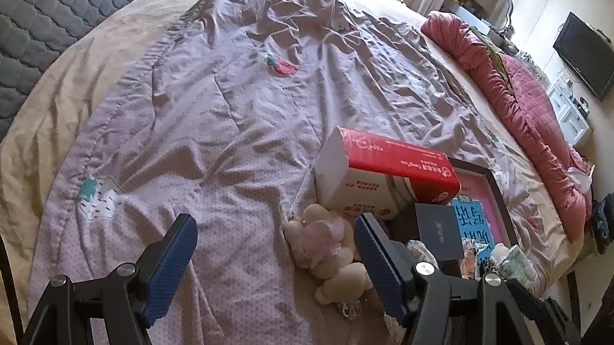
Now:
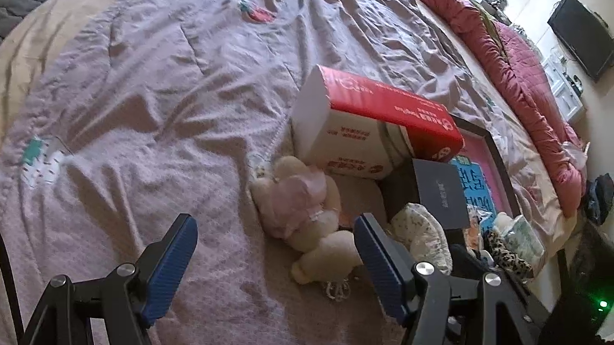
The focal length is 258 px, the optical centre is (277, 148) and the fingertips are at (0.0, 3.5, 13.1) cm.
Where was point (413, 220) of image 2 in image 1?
[413, 253]
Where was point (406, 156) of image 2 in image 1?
[410, 201]
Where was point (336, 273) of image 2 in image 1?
[350, 296]
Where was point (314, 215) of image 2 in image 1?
[335, 250]
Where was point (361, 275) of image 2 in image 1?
[370, 297]
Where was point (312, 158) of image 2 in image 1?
[332, 204]
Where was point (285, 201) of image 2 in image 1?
[311, 240]
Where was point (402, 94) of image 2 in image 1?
[407, 148]
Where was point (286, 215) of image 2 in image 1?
[312, 250]
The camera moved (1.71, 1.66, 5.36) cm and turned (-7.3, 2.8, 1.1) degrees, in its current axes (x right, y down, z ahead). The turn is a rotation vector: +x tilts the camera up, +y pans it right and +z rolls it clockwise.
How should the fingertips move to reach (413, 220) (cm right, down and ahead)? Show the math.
In image 1: (413, 253)
Lens distortion: too large to triangulate
Estimated depth ≈ 18.5 cm
Right of the camera ≈ 11.2 cm
Down from the camera ≈ 5.8 cm
From the fingertips = (right, down, depth) - fingertips = (11.2, 5.8, 18.5) - (0.0, 3.5, 13.1) = (11.2, 2.3, 5.4) cm
Between the fingers? no
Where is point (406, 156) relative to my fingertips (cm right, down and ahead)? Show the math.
In image 1: (410, 201)
Lens distortion: too large to triangulate
Estimated depth ≈ 23.8 cm
Right of the camera ≈ 13.1 cm
Down from the camera ≈ 0.8 cm
From the fingertips = (right, down, depth) - fingertips = (13.1, 0.8, 23.8) - (0.0, 3.5, 13.1) = (13.1, -2.7, 10.7) cm
Between the fingers? no
